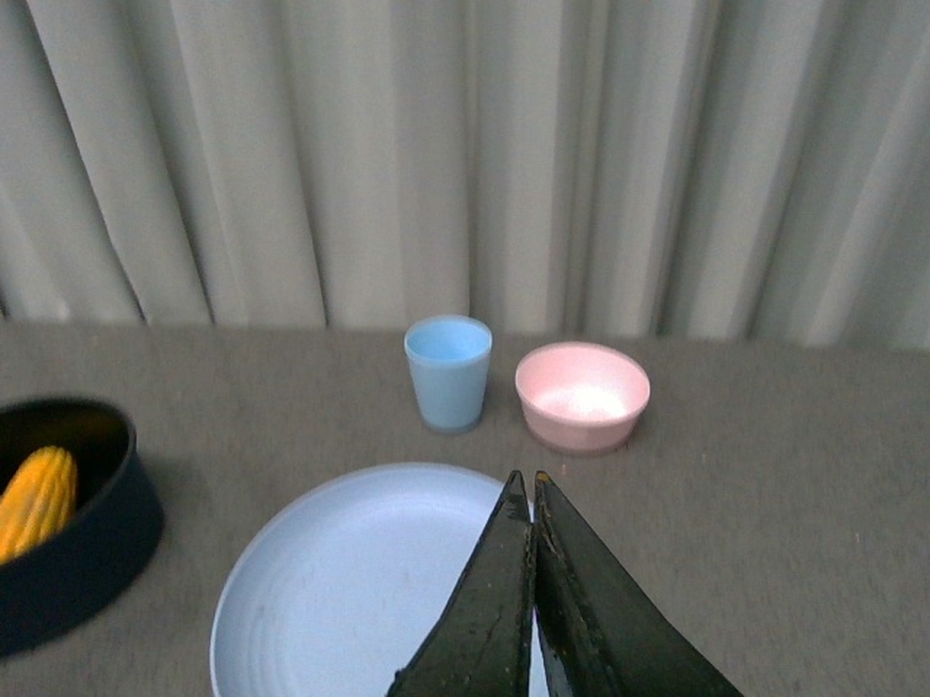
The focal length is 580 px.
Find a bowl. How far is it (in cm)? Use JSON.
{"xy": [583, 392], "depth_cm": 56.8}
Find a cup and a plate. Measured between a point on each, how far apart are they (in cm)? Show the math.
Cup: pixel (446, 347), depth ~ 54.9 cm
Plate: pixel (337, 591), depth ~ 38.1 cm
Gap in the image plane ~ 17.7 cm
Depth gap = 54.9 - 38.1 = 16.8 cm
Total distance = sqrt(gap in the image plane**2 + depth gap**2) = sqrt(17.7**2 + 16.8**2) = 24.4 cm
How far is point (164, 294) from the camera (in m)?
0.680
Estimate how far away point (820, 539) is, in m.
0.424
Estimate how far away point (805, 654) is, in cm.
35.1
